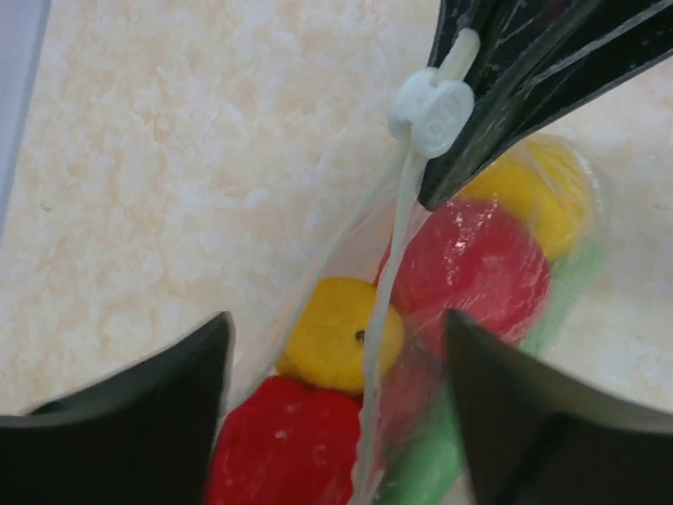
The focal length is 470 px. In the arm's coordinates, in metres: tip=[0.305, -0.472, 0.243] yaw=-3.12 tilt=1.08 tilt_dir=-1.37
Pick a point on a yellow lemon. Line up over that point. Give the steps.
Yellow lemon: at (324, 349)
Going straight down, the gripper lands at: (432, 335)
Offset right in the image ≈ -0.025 m
Offset up in the image ≈ -0.009 m
Image right, in the arm's axes = (cos(yaw), sin(yaw)) = (cos(-3.12), sin(-3.12)) = (-1.000, -0.022)
Image up, in the arm's axes = (-sin(yaw), cos(yaw)) = (0.022, -1.000)
Move = offset right × image right + offset up × image up = -0.025 × (-1.000, -0.022) + (-0.009) × (0.022, -1.000) = (0.025, 0.010) m
Target = tip + move = (0.305, -0.472) + (0.025, 0.010) = (0.330, -0.462) m
Distance to move = √(0.025² + 0.010²) = 0.027 m
Already lined up (within 0.02 m)? 0.027 ≥ 0.02, so no
